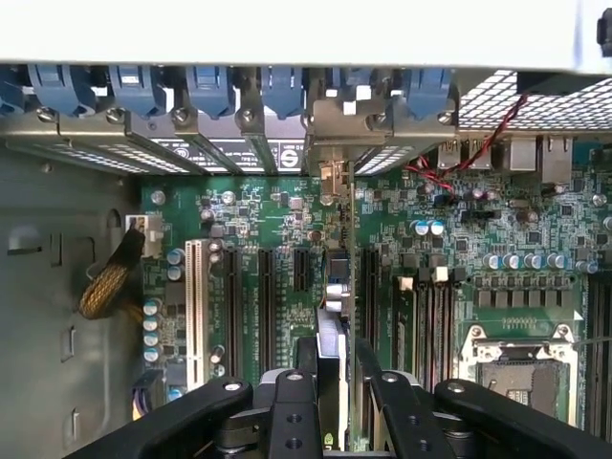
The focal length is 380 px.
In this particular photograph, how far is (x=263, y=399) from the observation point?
4.07 inches

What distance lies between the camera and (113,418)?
0.200m

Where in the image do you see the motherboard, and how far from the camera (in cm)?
(477, 230), 22.9 cm

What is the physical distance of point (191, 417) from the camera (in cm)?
8.6

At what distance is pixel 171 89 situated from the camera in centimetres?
11.0

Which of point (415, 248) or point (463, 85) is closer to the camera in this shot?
point (463, 85)

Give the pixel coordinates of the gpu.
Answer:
(334,288)

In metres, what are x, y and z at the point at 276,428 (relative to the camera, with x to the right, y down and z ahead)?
(-0.006, 0.041, 0.079)

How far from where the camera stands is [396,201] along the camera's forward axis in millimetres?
227

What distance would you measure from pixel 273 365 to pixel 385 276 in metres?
0.086

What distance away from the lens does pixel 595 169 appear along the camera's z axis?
0.230 meters

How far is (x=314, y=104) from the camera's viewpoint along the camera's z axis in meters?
0.115

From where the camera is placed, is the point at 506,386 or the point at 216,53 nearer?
the point at 216,53

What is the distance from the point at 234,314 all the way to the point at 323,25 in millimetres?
181

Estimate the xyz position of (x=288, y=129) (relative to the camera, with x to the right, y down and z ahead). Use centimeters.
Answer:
(-0.5, -3.3, 12.0)

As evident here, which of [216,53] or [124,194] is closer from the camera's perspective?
[216,53]

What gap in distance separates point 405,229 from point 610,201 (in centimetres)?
13.0

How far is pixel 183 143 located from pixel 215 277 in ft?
0.351

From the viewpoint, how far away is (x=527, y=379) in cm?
23.1
